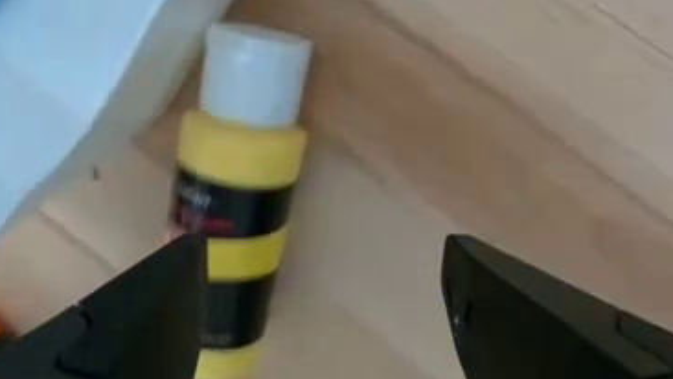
A gripper closing on the white cap at (x=256, y=57) needs an opening of about 2.4 cm.
The distance from the camera to the yellow bottle is 14.7 cm.
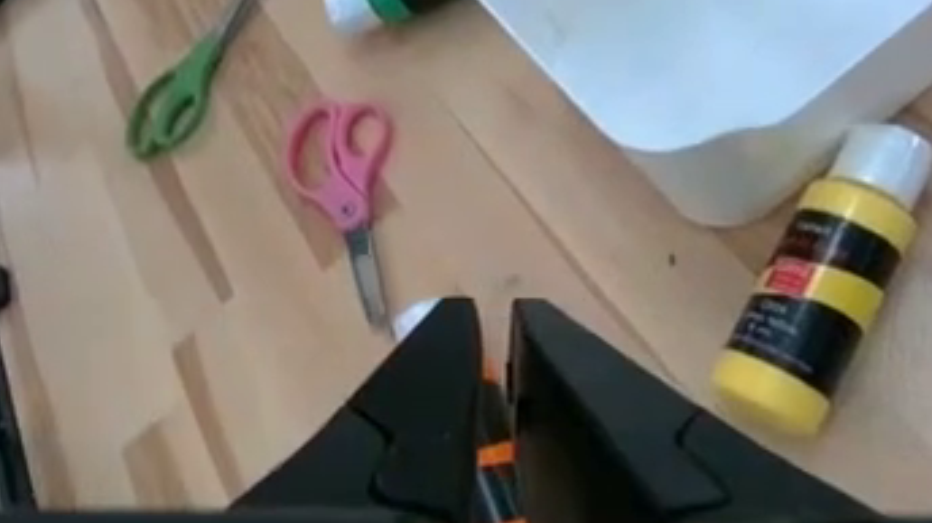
The distance from the camera to the yellow bottle is 26.0 cm.
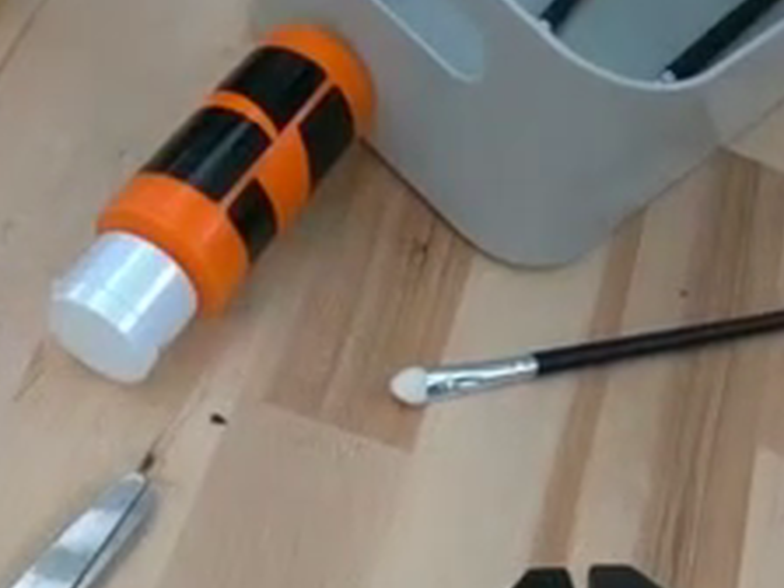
The distance from the camera to the thin dark-handled brush at (x=425, y=383) is 28.2 cm.
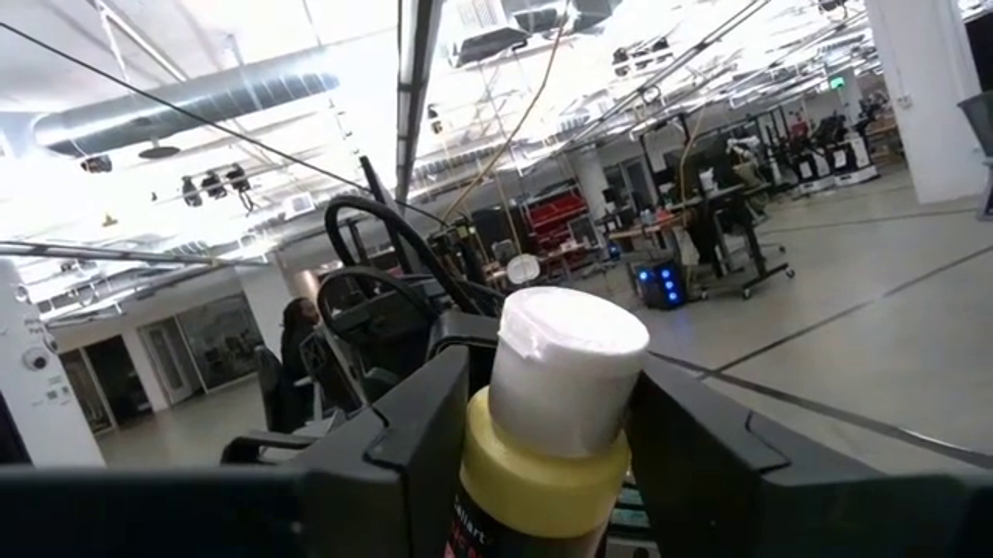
The distance from the camera to the white cap is 8.5 cm.
